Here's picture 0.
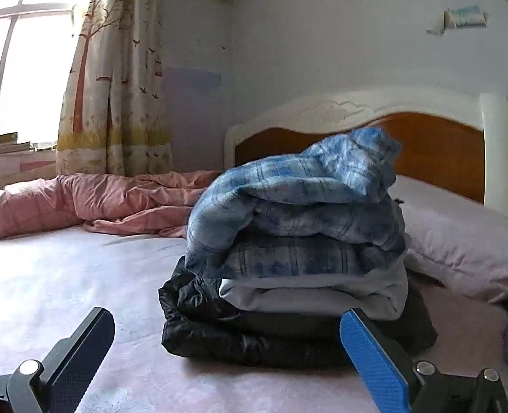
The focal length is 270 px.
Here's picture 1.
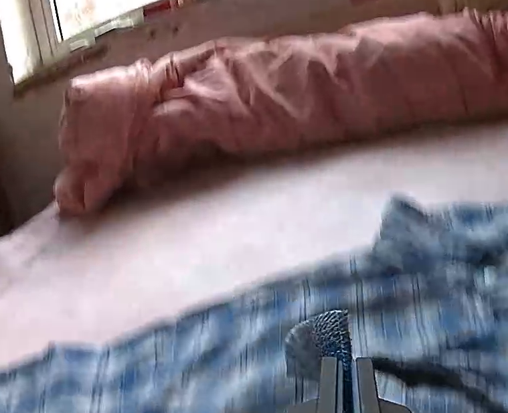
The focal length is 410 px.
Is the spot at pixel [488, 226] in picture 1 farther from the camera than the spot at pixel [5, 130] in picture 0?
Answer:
no
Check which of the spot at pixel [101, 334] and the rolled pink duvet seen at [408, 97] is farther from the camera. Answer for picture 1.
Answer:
the rolled pink duvet seen at [408, 97]
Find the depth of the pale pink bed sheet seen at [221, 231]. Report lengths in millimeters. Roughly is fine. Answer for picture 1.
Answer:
476 millimeters
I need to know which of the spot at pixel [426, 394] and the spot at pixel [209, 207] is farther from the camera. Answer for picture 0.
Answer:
the spot at pixel [209, 207]
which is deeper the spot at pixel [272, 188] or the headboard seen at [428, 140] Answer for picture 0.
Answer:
the headboard seen at [428, 140]
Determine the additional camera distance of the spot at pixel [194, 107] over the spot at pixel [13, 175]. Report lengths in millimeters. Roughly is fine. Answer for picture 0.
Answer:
596 millimeters
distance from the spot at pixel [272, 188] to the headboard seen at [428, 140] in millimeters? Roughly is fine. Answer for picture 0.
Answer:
838 millimeters
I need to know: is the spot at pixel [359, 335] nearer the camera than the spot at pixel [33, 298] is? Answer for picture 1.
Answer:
yes
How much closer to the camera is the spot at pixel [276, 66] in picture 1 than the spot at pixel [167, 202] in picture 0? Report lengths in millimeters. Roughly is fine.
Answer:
134 millimeters
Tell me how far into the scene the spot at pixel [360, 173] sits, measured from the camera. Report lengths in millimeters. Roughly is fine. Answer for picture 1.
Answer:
535 millimeters
